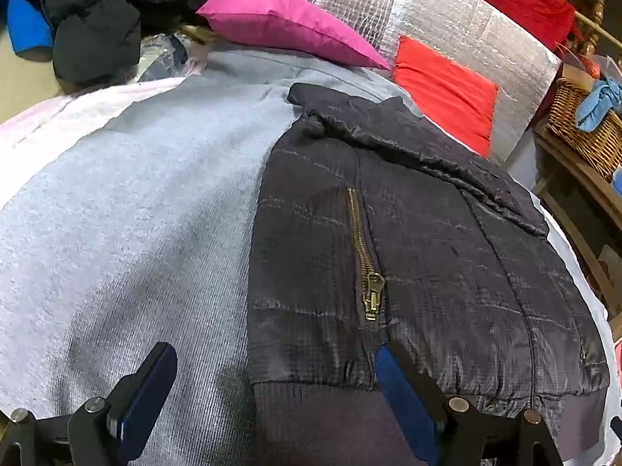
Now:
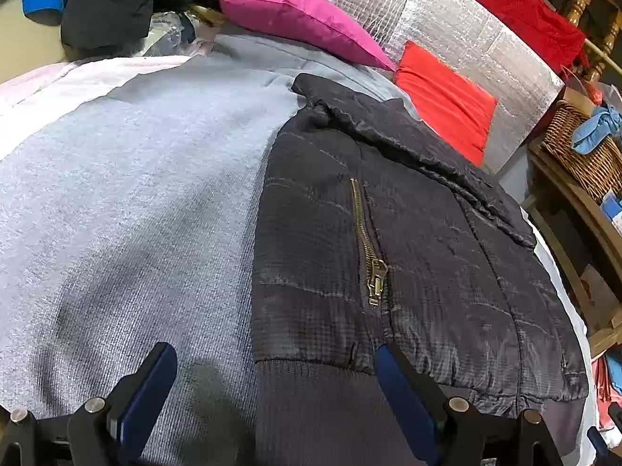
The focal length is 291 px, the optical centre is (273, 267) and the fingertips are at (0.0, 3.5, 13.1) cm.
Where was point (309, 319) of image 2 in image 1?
[301, 341]
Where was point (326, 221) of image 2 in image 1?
[320, 238]
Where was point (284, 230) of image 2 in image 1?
[276, 252]
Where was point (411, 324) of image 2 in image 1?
[410, 336]
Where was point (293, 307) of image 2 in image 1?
[285, 330]
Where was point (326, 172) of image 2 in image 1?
[320, 187]
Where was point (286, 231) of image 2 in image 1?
[279, 253]
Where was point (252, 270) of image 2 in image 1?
[248, 294]
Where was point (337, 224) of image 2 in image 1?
[332, 240]
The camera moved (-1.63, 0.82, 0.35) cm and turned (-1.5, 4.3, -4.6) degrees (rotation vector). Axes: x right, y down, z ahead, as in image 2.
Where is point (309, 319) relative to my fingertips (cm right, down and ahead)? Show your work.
In image 1: (301, 341)
Lens distortion: small
With the camera's turn undone = (301, 341) rotated by (1.5, -4.3, 4.6) degrees = (273, 334)
Shift in x = 273 - 309 = -36 px
Pixels from centre = 273 - 273 = 0 px
Depth = (focal length · move right - pixels from centre · move ahead) / shift = (291 · (-1.63) - 0 · 0.35) / (-36) = (-474.33 - 0) / (-36) = -474.33 / (-36) = 13.2 cm
Right of the camera = (x - centre x) · depth / focal length = (309 - 273) · 13.2 / 291 = 1.6 cm
Down from the camera = (y - centre y) · depth / focal length = (319 - 267) · 13.2 / 291 = 2.4 cm
Offset = (right, down, depth) - fingertips = (1.6, 2.4, 13.2) - (0.0, 3.5, 13.1) = (1.6, -1.1, 0.1) cm
Between the fingers? maybe
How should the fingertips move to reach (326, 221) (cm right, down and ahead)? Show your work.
In image 1: (320, 238)
Lens distortion: small
With the camera's turn undone = (320, 238) rotated by (1.5, -4.3, 4.6) degrees = (300, 234)
Shift in x = 300 - 326 = -26 px
Pixels from centre = 300 - 273 = 27 px
Depth = (focal length · move right - pixels from centre · move ahead) / shift = (291 · (-1.63) - 27 · 0.35) / (-26) = (-474.33 - 9.45) / (-26) = -483.78 / (-26) = 18.6 cm
Right of the camera ≈ 3.5 cm
Down from the camera ≈ -3.1 cm
Offset = (right, down, depth) - fingertips = (3.5, -3.1, 18.6) - (0.0, 3.5, 13.1) = (3.5, -6.6, 5.5) cm
Between the fingers? no
